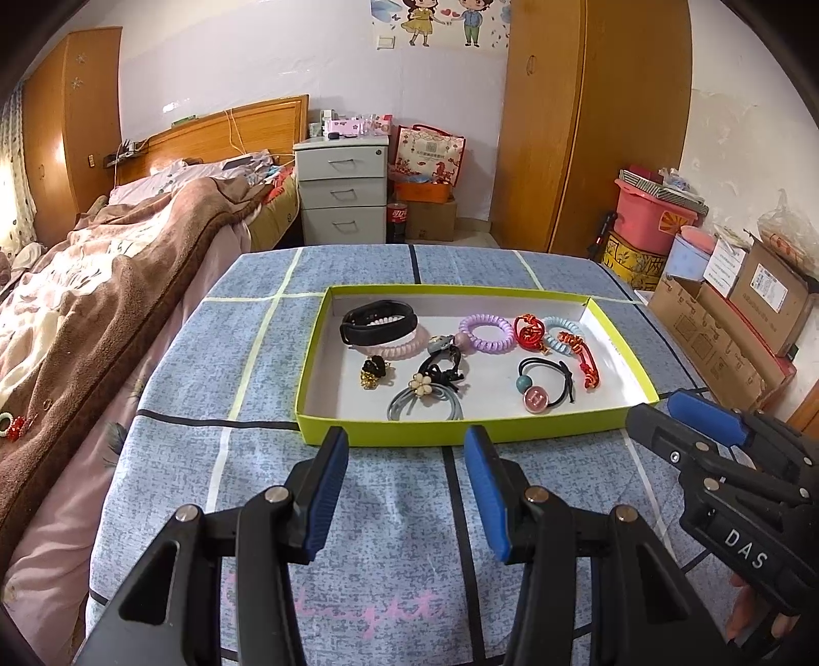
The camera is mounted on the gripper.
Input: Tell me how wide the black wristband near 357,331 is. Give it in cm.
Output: I'd say 6.8 cm.
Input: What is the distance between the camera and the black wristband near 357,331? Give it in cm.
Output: About 25.0 cm.
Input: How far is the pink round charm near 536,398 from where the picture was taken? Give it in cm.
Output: I'd say 22.2 cm.
